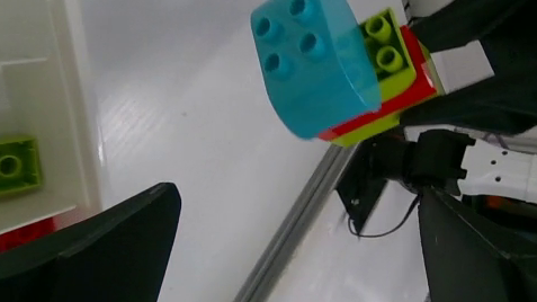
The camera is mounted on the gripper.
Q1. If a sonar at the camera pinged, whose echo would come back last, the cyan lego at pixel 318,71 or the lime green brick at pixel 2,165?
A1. the lime green brick

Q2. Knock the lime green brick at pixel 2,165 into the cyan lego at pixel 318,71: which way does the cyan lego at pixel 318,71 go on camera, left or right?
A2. right

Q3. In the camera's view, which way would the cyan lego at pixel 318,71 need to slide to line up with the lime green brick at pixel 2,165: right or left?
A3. left

